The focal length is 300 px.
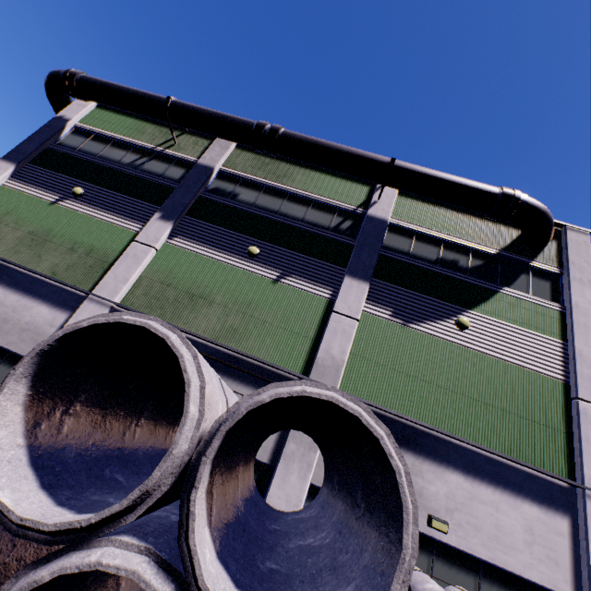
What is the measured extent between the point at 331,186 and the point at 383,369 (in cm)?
830

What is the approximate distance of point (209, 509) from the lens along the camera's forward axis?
2867mm

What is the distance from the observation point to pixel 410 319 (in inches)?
410

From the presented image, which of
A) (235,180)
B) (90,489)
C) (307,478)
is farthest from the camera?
(235,180)

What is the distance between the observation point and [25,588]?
2.19 meters

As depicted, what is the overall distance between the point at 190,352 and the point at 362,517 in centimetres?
286

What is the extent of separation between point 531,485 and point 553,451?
129cm

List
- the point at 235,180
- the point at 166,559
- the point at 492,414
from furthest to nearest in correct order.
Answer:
the point at 235,180 > the point at 492,414 > the point at 166,559

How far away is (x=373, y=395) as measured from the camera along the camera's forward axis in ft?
30.1

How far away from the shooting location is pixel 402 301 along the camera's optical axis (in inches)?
423

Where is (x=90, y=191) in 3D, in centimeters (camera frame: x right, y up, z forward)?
(-878, 446, 1268)

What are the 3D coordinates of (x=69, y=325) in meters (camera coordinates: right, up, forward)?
(-2.50, -0.33, 3.27)

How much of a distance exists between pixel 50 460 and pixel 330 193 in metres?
12.5

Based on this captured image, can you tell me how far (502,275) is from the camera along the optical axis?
1159 centimetres

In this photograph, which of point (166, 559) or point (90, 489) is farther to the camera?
point (90, 489)

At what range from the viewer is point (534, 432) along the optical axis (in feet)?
29.0

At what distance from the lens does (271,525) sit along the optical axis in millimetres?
5277

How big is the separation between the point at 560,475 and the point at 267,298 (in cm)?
1011

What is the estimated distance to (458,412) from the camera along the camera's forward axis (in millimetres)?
9039

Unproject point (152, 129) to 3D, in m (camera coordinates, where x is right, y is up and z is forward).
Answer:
(-7.11, 8.27, 14.73)

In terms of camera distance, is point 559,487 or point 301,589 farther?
point 559,487

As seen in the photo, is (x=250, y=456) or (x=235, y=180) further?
(x=235, y=180)

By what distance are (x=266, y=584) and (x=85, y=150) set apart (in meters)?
17.6
